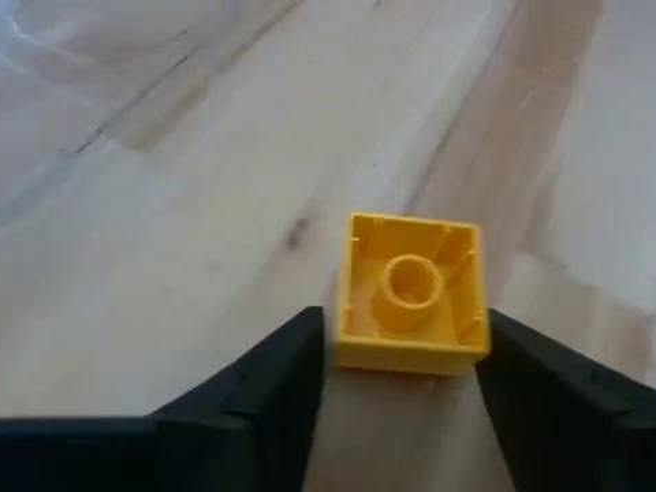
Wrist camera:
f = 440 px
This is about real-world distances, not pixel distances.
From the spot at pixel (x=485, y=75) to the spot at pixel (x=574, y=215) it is 6 centimetres.
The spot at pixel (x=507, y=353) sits 8 centimetres from the camera.
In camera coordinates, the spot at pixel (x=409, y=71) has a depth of 16 centimetres.
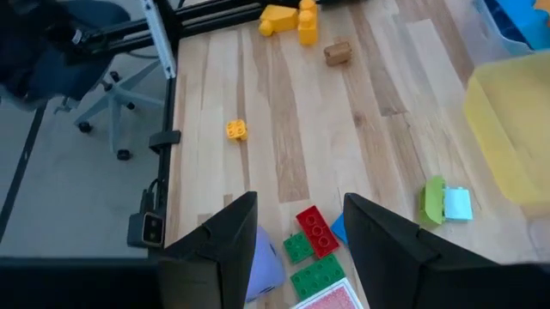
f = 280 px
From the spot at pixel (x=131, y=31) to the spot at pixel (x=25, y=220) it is 152 centimetres.
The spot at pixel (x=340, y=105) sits 47 centimetres from the camera.
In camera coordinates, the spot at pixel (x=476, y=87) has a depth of 37 centimetres.
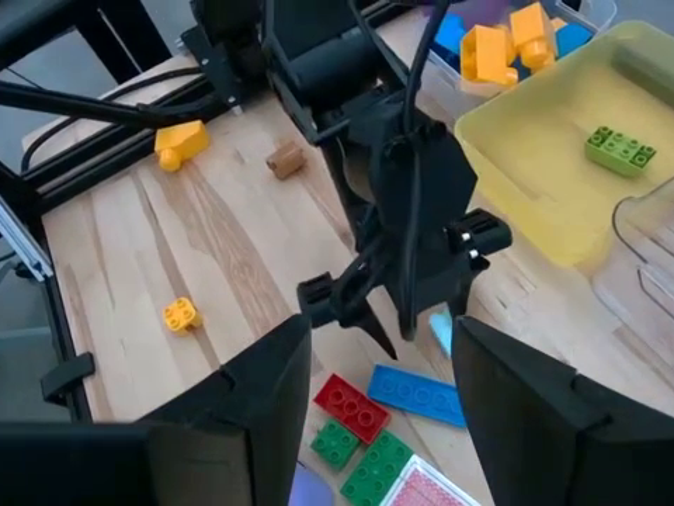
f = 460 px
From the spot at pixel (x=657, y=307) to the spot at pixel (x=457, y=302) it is 19 centimetres.
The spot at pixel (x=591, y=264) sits 45 centimetres from the camera.
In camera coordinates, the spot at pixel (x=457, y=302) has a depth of 40 centimetres.
